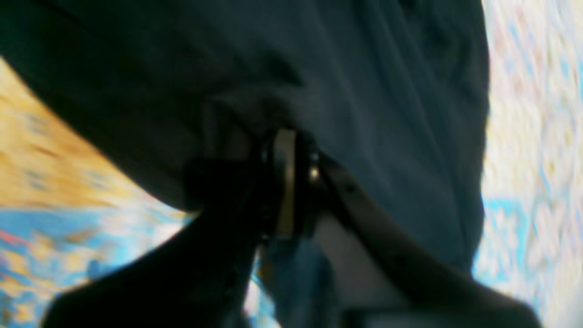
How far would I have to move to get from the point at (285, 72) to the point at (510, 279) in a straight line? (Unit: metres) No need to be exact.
0.32 m
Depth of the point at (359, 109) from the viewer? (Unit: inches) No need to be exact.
7 in
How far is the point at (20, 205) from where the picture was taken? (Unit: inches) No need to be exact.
5 in
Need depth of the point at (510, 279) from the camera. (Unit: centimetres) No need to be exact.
26 cm
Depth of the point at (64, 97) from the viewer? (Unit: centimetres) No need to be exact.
13 cm
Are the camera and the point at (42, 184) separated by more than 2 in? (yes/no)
yes
